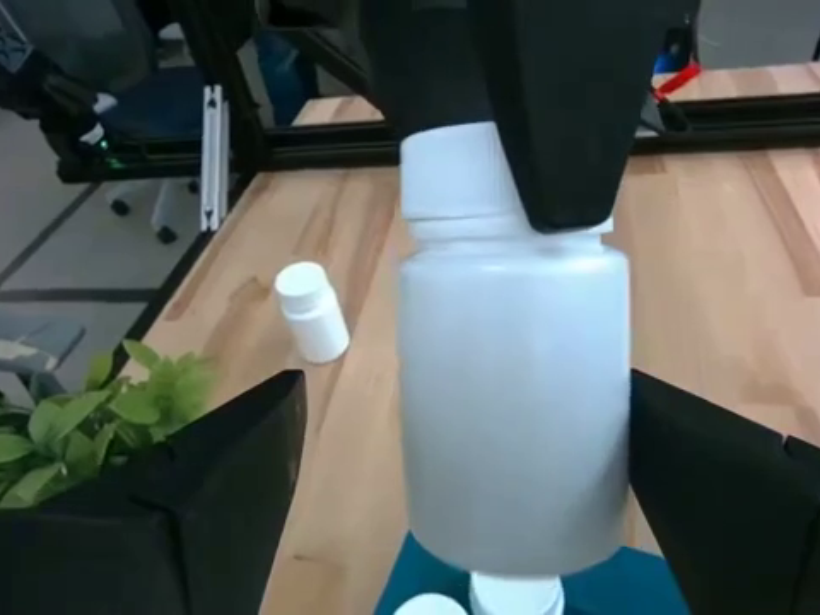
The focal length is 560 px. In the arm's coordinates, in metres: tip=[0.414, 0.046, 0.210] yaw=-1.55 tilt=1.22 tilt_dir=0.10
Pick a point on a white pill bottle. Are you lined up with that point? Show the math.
White pill bottle: pixel (511, 410)
Spot straight below the gripper: (472, 397)
Offset right in the image ≈ 0.008 m
Offset up in the image ≈ -0.019 m
Image right, in the arm's axes = (cos(yaw), sin(yaw)) = (cos(-1.55), sin(-1.55)) = (0.021, -1.000)
Image up, in the arm's axes = (-sin(yaw), cos(yaw)) = (1.000, 0.021)
Move = offset right × image right + offset up × image up = 0.008 × (0.021, -1.000) + (-0.019) × (1.000, 0.021) = (-0.019, -0.008) m
Target = tip + move = (0.414, 0.046) + (-0.019, -0.008) = (0.395, 0.038) m
Length of the move = √((-0.019)² + (-0.008)²) = 0.021 m
Lined up (within 0.02 m)? 0.021 ≥ 0.02, so no
